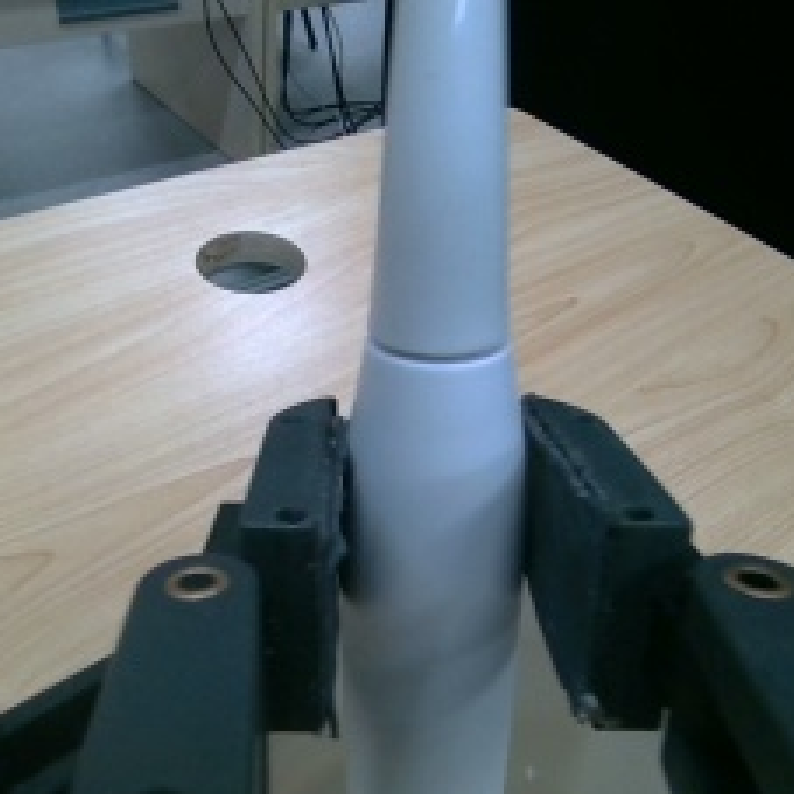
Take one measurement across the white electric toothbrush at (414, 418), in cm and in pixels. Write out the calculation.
Physical span ≈ 2.0 cm
Opposite edges: (351, 416), (519, 422)
Apparent span = √((519 - 351)² + (422 - 416)²) = 168 px
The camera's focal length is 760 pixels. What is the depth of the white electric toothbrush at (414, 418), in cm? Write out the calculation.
Distance from the camera = focal length · physical span / apparent span = 760 · 2.0 / 168 = 9.0 cm
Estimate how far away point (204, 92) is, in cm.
164.8
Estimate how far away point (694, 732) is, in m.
0.069
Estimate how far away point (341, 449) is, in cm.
9.7
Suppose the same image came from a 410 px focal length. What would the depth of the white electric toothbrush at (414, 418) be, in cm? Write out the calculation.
Distance from the camera = focal length · physical span / apparent span = 410 · 2.0 / 168 = 4.9 cm
